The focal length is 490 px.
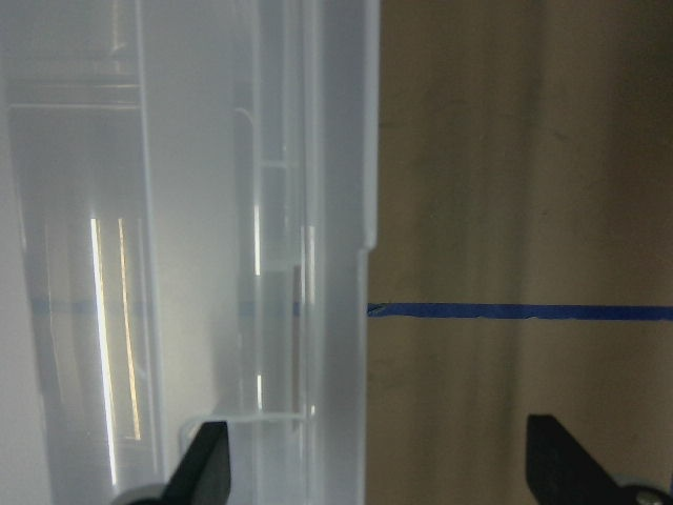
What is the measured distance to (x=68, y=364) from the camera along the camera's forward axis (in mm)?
330

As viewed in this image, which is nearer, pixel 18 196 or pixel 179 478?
pixel 179 478

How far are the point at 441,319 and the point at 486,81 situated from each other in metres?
0.15

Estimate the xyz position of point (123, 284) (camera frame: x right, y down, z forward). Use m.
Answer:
(-0.141, 0.021, 0.320)

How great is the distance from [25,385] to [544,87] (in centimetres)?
39.2

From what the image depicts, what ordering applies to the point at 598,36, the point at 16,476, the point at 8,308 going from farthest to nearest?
the point at 16,476, the point at 8,308, the point at 598,36

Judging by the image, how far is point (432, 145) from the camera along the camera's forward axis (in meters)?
0.31

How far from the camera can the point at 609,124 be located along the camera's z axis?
0.30 meters

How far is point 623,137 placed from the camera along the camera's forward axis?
1.002 feet

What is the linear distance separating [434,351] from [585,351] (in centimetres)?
10.2

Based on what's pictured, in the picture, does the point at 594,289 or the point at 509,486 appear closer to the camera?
the point at 594,289

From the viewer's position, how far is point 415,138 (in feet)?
1.00

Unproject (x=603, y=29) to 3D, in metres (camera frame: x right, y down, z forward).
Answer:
(0.160, -0.134, 0.294)

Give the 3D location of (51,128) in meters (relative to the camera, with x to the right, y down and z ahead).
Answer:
(-0.178, -0.076, 0.301)

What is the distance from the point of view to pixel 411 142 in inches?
12.04

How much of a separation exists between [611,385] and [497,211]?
147 millimetres

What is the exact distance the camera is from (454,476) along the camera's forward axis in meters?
0.35

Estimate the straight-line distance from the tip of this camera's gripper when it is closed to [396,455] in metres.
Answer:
0.21

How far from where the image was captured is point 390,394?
33.7 cm

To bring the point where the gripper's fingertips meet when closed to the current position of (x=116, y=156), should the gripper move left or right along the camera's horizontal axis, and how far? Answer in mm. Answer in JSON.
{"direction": "left", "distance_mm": 151}

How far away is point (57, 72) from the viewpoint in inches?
11.62

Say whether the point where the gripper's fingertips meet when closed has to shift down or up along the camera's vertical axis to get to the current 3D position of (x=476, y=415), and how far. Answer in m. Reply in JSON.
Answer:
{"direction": "down", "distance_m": 0.055}

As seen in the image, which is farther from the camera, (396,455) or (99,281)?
(396,455)

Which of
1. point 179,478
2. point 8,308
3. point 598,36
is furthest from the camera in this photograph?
point 8,308

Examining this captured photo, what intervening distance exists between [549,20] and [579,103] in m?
0.05

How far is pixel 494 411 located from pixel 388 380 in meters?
0.08

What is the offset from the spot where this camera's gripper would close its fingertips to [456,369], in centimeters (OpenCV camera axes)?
(6.9, 2.2, 17.3)
